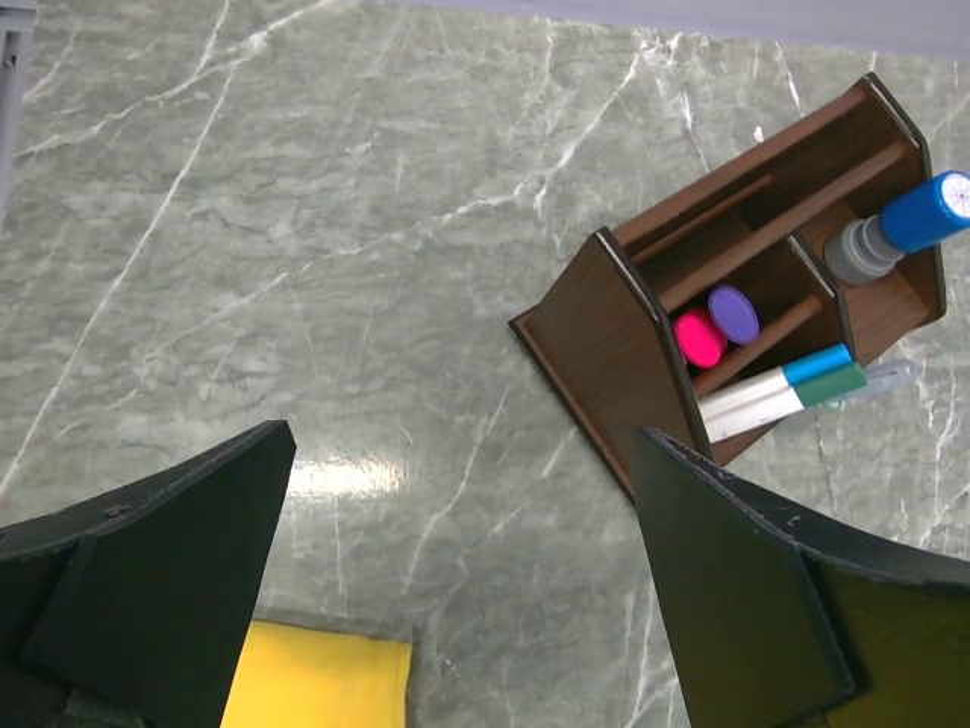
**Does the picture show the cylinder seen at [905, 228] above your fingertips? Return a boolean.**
True

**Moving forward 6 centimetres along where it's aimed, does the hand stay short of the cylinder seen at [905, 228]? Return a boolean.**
True

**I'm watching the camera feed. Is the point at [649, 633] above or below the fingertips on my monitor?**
Below

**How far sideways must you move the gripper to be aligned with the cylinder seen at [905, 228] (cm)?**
right by 20.5

